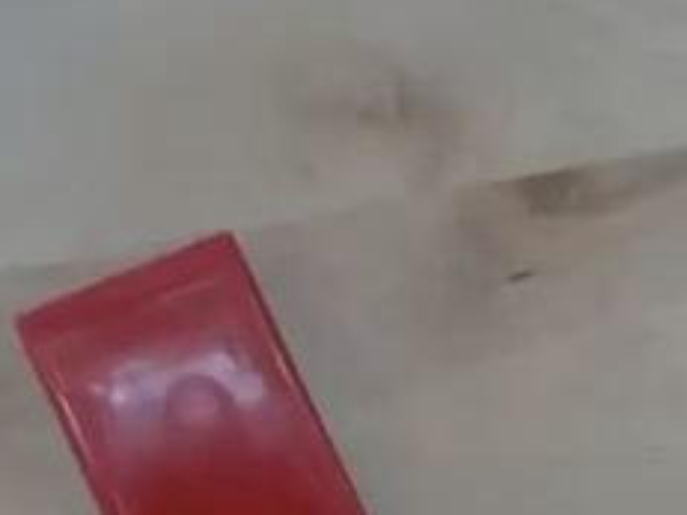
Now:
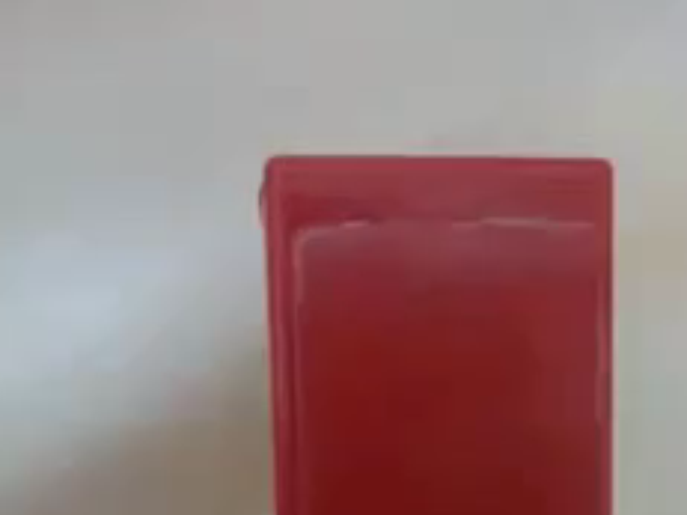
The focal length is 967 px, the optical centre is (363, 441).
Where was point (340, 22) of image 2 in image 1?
out of view
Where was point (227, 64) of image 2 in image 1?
[682, 442]
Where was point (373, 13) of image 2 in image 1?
out of view
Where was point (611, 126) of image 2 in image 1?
out of view
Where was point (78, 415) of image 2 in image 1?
out of view
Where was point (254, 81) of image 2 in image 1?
out of view
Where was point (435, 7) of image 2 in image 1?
out of view
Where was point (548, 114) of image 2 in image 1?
out of view
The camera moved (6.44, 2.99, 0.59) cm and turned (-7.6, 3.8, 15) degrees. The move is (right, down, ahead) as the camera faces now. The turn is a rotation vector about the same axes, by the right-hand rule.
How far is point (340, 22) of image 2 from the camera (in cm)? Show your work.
Match in image 1: out of view, so can't triangulate
Depth ≈ 17.1 cm
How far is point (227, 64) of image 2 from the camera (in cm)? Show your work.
Match in image 1: (682, 442)
Lens distortion: small
Without the rotation = (682, 442) rotated by (7.6, -3.8, -15) degrees = (590, 241)
Parallax in x = 590 − 227 = 363 px
Pixels from centre = 590 − 363 = 227 px
Depth = (focal length × move right − pixels from centre × move ahead) / parallax = (967 × 6.44 − 227 × 0.59) / 363 = (6227.48 − 133.93) / 363 = 6093.55 / 363 = 16.8 cm
